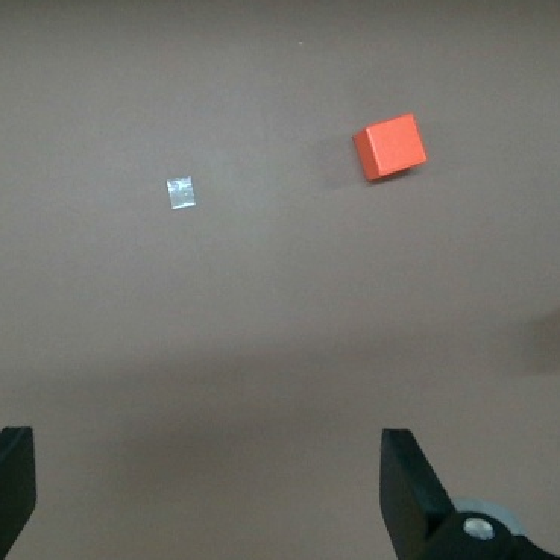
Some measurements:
- the orange-red cube lateral displacement from the jaws: right: 14.5cm
- forward distance from the gripper tips along the tool axis to the orange-red cube: 40.7cm
- Wrist camera up/down from the gripper axis toward the orange-red cube: up
